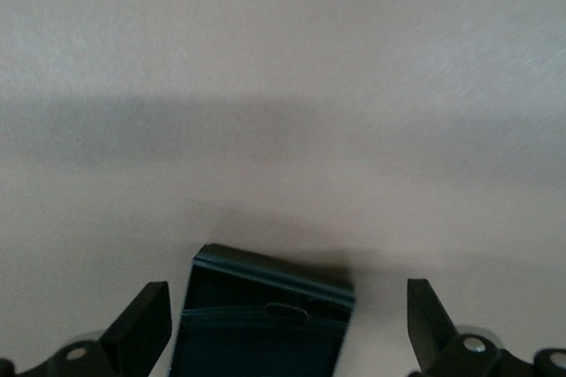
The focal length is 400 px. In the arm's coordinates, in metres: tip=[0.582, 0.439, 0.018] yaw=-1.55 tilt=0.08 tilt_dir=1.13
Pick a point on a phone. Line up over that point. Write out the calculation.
Phone: at (263, 327)
Where the gripper would land: (289, 285)
Gap right in the image ~ -0.011 m
Gap up in the image ~ -0.018 m
Image right, in the arm's axes = (cos(yaw), sin(yaw)) = (cos(-1.55), sin(-1.55)) = (0.021, -1.000)
Image up, in the arm's axes = (-sin(yaw), cos(yaw)) = (1.000, 0.021)
Move = gap right * image right + gap up * image up = -0.011 * (0.021, -1.000) + (-0.018) * (1.000, 0.021) = (-0.018, 0.011) m
New position = tip + move = (0.582, 0.439) + (-0.018, 0.011) = (0.564, 0.450) m
Distance to move = sqrt((-0.018)**2 + 0.011**2) = 0.021 m
Lined up to begin with (within 0.02 m)? 0.021 >= 0.02, so no
